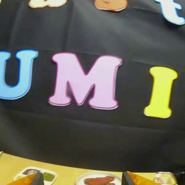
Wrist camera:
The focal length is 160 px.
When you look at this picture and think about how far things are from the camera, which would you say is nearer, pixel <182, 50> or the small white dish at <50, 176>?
the small white dish at <50, 176>

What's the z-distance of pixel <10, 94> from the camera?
80.0 centimeters

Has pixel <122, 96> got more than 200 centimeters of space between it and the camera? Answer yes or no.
no

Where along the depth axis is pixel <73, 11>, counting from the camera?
80.0 centimeters

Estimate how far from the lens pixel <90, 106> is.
79.6 centimeters

